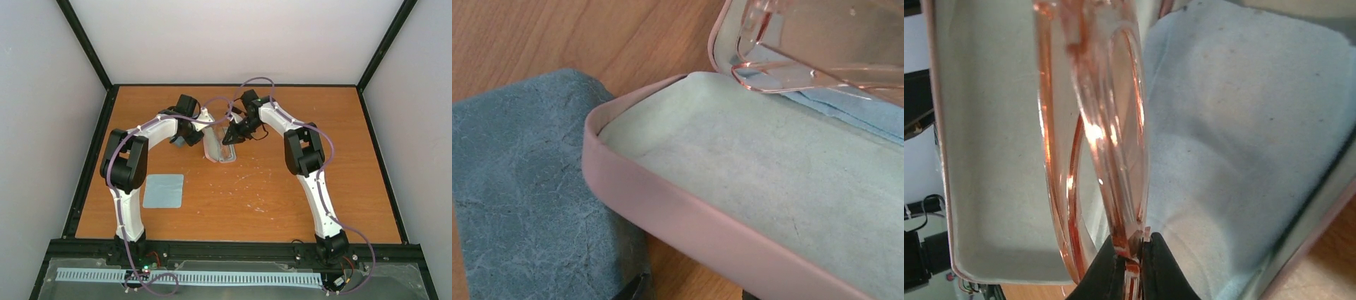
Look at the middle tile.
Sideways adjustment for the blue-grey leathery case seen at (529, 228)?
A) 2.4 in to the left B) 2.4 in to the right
A
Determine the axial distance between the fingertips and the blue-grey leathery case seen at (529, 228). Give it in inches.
0.7 in
